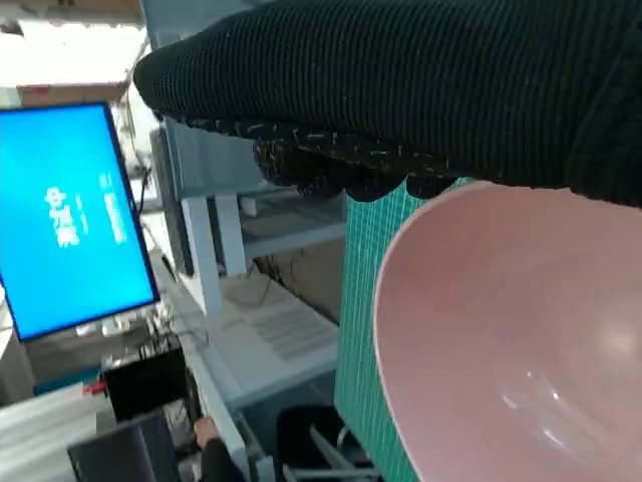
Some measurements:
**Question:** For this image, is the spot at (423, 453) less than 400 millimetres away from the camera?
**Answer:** yes

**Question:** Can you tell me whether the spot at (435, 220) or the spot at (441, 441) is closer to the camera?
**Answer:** the spot at (435, 220)

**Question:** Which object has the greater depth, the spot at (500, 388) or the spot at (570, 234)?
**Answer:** the spot at (500, 388)

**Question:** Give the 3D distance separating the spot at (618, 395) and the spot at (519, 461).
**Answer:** around 53 millimetres

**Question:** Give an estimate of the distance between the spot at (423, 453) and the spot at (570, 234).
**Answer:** around 125 millimetres

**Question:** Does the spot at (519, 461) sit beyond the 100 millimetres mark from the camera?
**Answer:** yes

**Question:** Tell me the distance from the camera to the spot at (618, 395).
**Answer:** around 167 millimetres

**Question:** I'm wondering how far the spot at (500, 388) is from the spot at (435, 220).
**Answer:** around 102 millimetres

